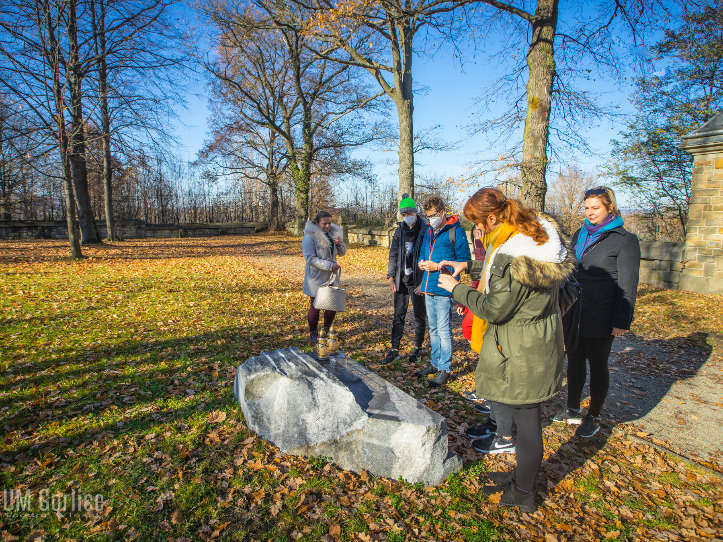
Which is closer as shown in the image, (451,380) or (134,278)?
(451,380)

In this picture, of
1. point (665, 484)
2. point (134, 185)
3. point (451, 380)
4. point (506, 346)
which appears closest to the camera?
point (506, 346)

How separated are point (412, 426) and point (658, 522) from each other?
1.68 meters

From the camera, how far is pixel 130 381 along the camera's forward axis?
4.11m

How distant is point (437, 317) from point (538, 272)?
2.13m

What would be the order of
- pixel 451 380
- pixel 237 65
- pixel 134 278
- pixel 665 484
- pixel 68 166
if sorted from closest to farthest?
1. pixel 665 484
2. pixel 451 380
3. pixel 134 278
4. pixel 68 166
5. pixel 237 65

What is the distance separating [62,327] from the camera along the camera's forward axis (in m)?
5.65

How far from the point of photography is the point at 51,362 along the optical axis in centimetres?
449

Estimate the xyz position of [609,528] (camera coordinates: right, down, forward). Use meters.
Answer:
(1.58, 1.65, 2.42)

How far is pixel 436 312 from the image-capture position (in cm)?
413

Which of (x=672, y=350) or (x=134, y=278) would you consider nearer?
(x=672, y=350)

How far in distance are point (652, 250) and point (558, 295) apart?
988 cm

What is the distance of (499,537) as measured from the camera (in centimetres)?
232

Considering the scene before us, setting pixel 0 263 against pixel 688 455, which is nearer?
pixel 688 455

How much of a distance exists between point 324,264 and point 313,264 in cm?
15

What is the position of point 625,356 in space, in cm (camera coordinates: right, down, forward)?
(371, 121, 532)

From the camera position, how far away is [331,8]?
33.6 ft

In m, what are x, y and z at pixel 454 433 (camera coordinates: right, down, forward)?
(0.84, 1.47, 3.40)

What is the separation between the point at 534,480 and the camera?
7.71 ft

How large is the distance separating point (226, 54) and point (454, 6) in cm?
1668

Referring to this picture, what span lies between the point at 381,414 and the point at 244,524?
1.12 metres

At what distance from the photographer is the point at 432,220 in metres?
4.09

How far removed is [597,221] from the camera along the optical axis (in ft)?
10.3
